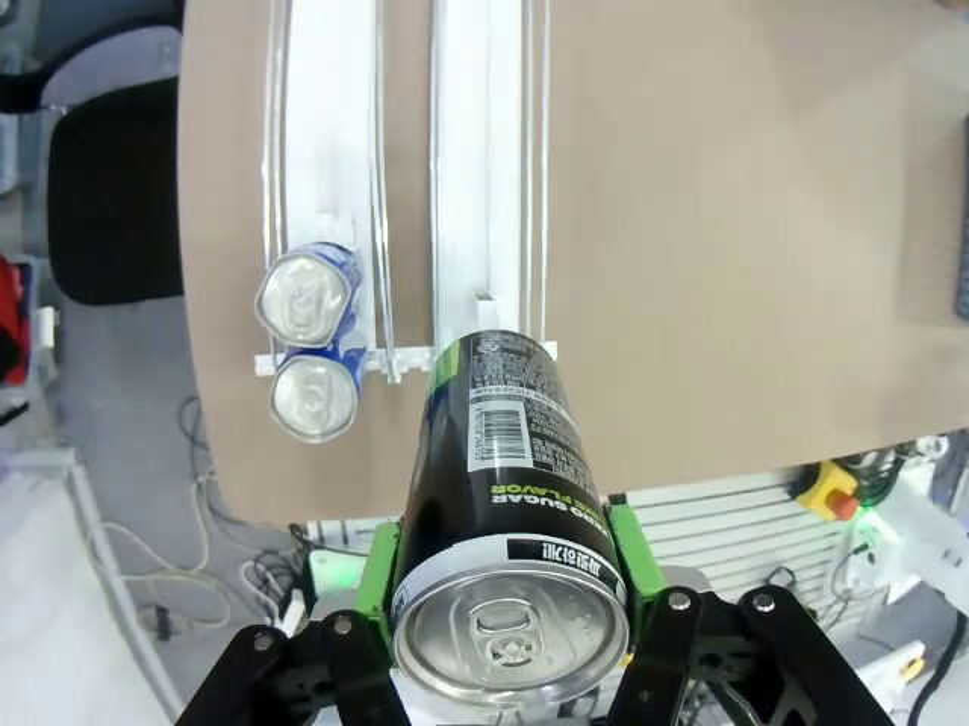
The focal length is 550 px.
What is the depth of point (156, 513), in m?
1.375
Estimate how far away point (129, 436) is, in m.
1.292
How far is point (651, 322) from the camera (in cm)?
47.0
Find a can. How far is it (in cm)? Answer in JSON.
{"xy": [509, 589], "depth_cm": 10.7}
